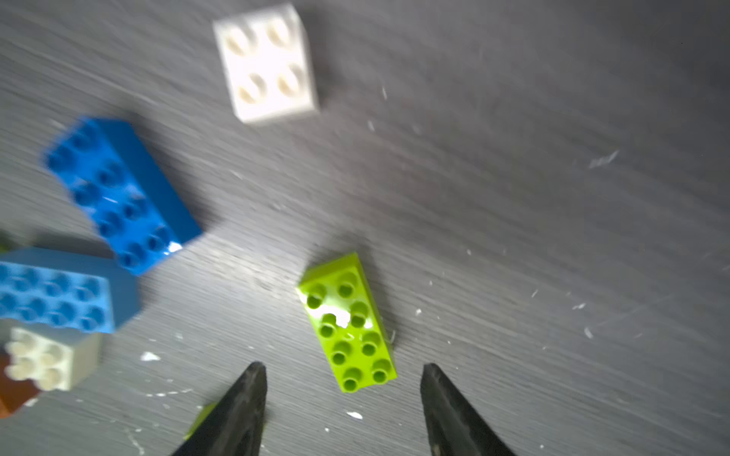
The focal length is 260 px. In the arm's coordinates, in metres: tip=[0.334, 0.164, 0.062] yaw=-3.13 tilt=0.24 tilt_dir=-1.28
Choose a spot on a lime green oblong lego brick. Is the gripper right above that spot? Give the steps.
Lime green oblong lego brick: pixel (335, 295)
Spot straight below the gripper: (371, 326)
Error right in the image: about -0.017 m
Error up in the image: about 0.015 m
Image right, in the arm's axes = (cos(yaw), sin(yaw)) = (cos(-3.13), sin(-3.13)) = (-1.000, -0.012)
Image up, in the arm's axes = (-sin(yaw), cos(yaw)) = (0.012, -1.000)
Move = error right * image right + error up * image up = -0.017 * (-1.000, -0.012) + 0.015 * (0.012, -1.000) = (0.017, -0.015) m
New position = tip + move = (0.334, 0.164) + (0.017, -0.015) = (0.351, 0.149) m
Distance to move = sqrt(0.017^2 + (-0.015)^2) = 0.023 m
Lined up (within 0.02 m)? 0.023 >= 0.02, so no
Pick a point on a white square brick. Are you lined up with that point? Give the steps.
White square brick: pixel (262, 40)
Spot straight below the gripper: (371, 326)
Error right in the image: about -0.043 m
Error up in the image: about 0.114 m
Image right, in the arm's axes = (cos(yaw), sin(yaw)) = (cos(-3.13), sin(-3.13)) = (-1.000, -0.012)
Image up, in the arm's axes = (-sin(yaw), cos(yaw)) = (0.012, -1.000)
Move = error right * image right + error up * image up = -0.043 * (-1.000, -0.012) + 0.114 * (0.012, -1.000) = (0.044, -0.113) m
New position = tip + move = (0.334, 0.164) + (0.044, -0.113) = (0.378, 0.051) m
Distance to move = sqrt(0.044^2 + (-0.113)^2) = 0.121 m
Lined up (within 0.02 m)? 0.121 >= 0.02, so no
